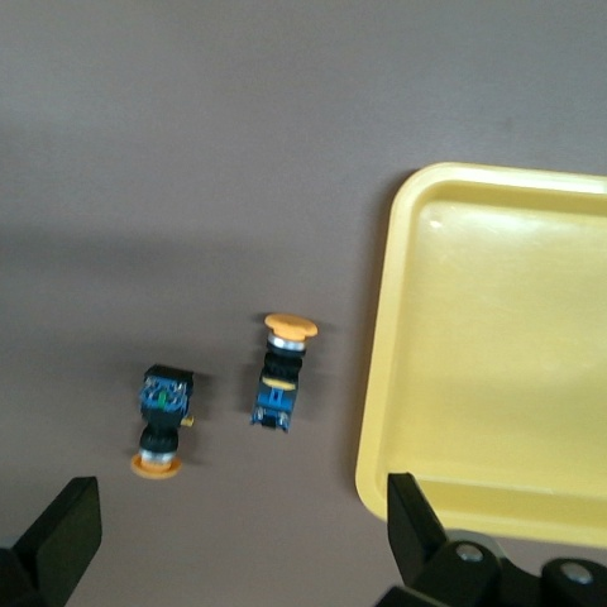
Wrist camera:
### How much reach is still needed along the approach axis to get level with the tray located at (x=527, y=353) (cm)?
20.2 cm.

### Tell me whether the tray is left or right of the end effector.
Right.

